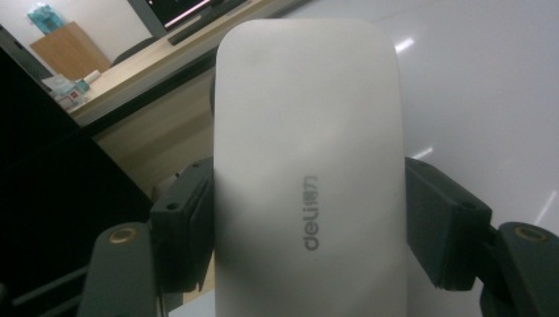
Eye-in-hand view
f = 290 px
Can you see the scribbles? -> No.
Point to the white eraser. -> column 306, row 173
Estimate depth: the surface at column 90, row 21. -> Roughly 147.3 in from the viewpoint.
